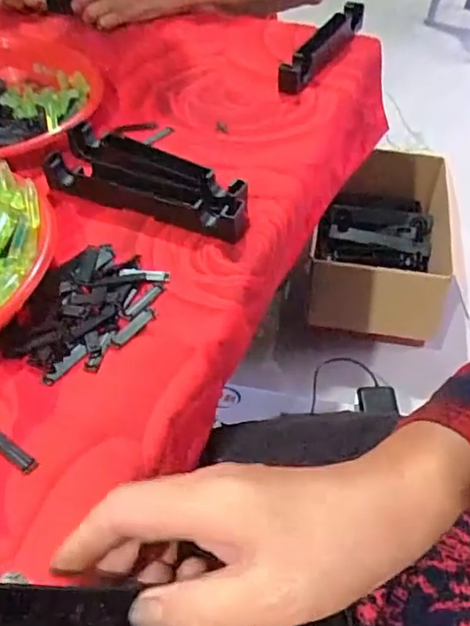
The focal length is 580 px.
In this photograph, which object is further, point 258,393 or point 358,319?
point 358,319

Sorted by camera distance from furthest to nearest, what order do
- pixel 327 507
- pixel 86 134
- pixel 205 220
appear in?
1. pixel 86 134
2. pixel 205 220
3. pixel 327 507

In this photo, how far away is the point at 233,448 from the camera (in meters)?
0.496

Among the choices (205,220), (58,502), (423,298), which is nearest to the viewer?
(58,502)

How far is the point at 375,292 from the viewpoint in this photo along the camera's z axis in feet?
3.227

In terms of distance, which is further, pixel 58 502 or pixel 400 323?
pixel 400 323

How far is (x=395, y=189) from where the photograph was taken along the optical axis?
48.07 inches

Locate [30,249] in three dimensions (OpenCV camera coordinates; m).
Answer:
(-0.162, -0.050, 0.464)

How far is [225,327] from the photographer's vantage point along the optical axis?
448 millimetres

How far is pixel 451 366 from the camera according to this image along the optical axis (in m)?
1.045

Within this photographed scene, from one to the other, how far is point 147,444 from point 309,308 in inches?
25.40

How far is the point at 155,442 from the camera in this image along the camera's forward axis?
0.381m

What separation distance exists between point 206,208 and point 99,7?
396 millimetres

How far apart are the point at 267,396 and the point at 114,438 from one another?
52.3 cm

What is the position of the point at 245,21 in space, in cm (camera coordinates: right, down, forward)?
(1.4, -37.4, 76.7)

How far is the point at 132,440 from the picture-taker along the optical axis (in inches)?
14.92

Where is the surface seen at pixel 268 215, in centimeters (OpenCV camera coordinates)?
(3.0, -8.8, 53.1)

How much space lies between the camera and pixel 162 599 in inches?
8.91

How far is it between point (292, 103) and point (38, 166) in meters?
0.288

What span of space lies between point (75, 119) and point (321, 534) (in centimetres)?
50.3

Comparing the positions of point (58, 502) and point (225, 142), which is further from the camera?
point (225, 142)

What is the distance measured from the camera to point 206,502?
8.82 inches
